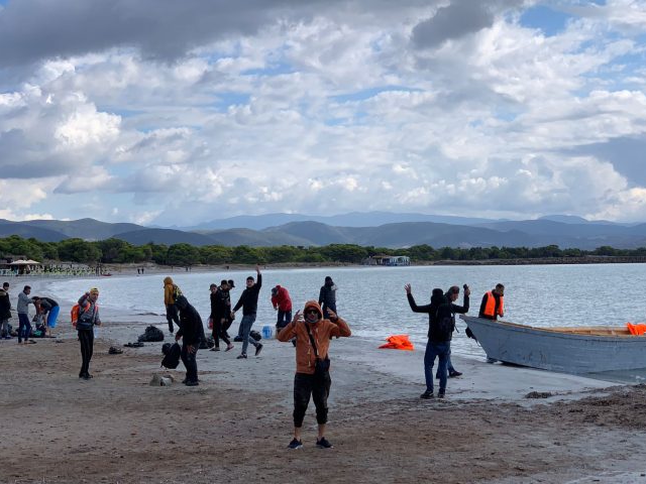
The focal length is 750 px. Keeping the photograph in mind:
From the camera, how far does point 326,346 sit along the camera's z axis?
28.7 feet

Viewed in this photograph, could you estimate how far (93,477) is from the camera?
7.74 meters

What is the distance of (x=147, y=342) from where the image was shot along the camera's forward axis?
845 inches

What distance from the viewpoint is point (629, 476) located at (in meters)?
7.95

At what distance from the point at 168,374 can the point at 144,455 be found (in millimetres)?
5788

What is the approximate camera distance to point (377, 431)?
9964 mm

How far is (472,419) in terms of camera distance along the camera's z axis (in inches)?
426

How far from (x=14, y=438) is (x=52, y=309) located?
16234 mm

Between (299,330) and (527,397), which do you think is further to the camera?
(527,397)

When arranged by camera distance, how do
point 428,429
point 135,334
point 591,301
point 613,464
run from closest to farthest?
1. point 613,464
2. point 428,429
3. point 135,334
4. point 591,301

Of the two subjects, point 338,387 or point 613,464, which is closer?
point 613,464

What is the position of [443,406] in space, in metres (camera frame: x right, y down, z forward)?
(1.90, 2.60, 11.93)

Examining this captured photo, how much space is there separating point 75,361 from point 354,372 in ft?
21.6

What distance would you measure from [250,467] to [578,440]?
168 inches

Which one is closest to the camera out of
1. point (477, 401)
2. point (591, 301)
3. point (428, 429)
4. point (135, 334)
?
point (428, 429)

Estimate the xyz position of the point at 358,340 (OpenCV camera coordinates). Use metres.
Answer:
(1.19, 3.27, 25.10)

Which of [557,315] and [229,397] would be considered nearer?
[229,397]

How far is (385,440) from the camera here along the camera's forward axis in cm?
939

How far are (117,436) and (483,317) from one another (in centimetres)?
1114

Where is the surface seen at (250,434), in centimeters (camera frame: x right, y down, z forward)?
(-94, 251, 984)

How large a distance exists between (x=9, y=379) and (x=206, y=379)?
3810 mm

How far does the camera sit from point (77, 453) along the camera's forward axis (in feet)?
28.8

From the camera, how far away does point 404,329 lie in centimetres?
3243
